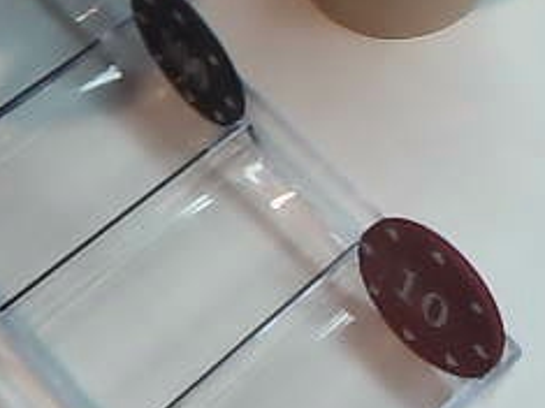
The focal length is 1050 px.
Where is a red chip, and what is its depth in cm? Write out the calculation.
Location: (432, 297)
Opposite edges: (369, 227), (493, 366)
Size in pixels = sqrt((493 - 369)^2 + (366 - 227)^2) = 186 px
Physical size ≈ 3.7 cm
Depth = focal length * physical size / size in pixels = 1050 * 3.7 / 186 = 20.9 cm
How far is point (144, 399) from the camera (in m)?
0.228
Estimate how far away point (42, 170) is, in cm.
25.2
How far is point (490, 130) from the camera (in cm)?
26.1
